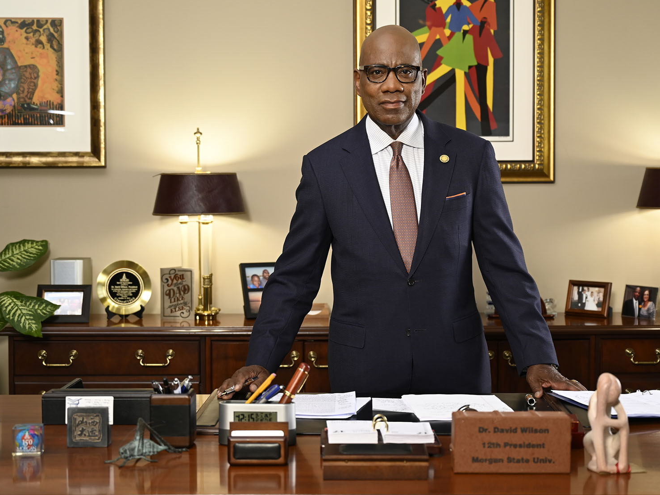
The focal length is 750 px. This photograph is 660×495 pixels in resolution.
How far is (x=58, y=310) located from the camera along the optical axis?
3.31m

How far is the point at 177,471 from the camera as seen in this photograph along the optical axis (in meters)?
1.40

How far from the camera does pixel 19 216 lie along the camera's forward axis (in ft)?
12.1

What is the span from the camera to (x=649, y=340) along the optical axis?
10.4 feet

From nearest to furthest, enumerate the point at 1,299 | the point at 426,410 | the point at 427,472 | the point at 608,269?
the point at 427,472 → the point at 426,410 → the point at 1,299 → the point at 608,269

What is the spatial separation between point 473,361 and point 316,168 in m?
0.73

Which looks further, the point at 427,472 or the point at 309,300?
the point at 309,300

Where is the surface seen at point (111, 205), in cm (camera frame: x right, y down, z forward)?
(-106, -20, 369)

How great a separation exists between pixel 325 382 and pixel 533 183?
1420 mm

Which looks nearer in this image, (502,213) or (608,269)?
(502,213)

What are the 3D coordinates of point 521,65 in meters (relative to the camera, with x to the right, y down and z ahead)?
(0.92, -0.87, 3.62)

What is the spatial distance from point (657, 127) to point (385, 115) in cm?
215

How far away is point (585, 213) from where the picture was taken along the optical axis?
367cm

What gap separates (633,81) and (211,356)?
7.84ft

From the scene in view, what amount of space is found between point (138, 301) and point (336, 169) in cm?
160

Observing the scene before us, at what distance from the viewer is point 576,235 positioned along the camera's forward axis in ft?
12.1

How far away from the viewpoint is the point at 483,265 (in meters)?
2.14

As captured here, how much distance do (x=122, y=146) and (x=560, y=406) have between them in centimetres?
266

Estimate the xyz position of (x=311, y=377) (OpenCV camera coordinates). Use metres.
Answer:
(-0.08, 0.55, 3.19)

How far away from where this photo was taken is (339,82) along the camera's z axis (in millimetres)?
3642

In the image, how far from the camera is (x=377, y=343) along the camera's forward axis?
2.15 m

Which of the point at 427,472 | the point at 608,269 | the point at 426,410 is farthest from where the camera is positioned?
the point at 608,269

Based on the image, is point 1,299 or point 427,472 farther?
point 1,299
